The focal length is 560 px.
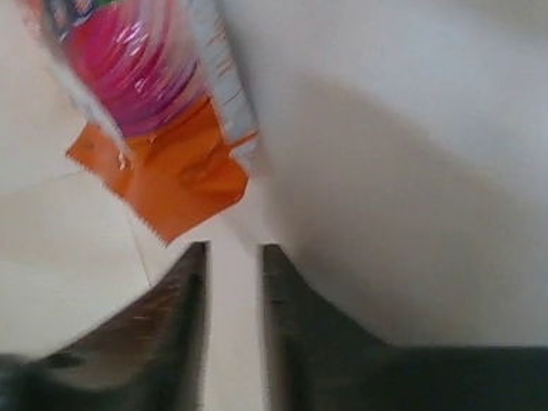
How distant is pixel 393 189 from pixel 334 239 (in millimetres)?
28

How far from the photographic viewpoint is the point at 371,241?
0.13m

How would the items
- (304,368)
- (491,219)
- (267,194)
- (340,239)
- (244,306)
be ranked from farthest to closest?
(244,306), (267,194), (340,239), (491,219), (304,368)

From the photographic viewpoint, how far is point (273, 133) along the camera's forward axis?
150 mm

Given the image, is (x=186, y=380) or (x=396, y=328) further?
(x=396, y=328)

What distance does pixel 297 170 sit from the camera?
0.15 metres

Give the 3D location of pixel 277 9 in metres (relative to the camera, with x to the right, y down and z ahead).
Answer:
(0.001, -0.046, 0.131)

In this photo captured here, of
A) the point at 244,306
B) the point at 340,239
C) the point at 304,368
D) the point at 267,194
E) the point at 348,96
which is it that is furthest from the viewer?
the point at 244,306

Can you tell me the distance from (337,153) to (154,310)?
0.06 meters

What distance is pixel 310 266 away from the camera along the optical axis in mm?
156

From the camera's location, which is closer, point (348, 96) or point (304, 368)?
point (304, 368)

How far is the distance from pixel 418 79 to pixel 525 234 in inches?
1.30

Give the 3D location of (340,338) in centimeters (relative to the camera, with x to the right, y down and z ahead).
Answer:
(1.0, 2.1, 9.0)

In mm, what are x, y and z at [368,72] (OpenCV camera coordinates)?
(19, -27, 113)

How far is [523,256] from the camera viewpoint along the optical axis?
9.6 cm

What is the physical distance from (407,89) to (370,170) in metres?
0.02

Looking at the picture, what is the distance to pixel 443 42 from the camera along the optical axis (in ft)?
0.31

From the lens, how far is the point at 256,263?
185 mm

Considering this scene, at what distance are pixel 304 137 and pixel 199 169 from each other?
30mm

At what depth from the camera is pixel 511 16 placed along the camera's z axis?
84 mm

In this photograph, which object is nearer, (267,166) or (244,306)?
(267,166)

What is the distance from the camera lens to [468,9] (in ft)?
0.29
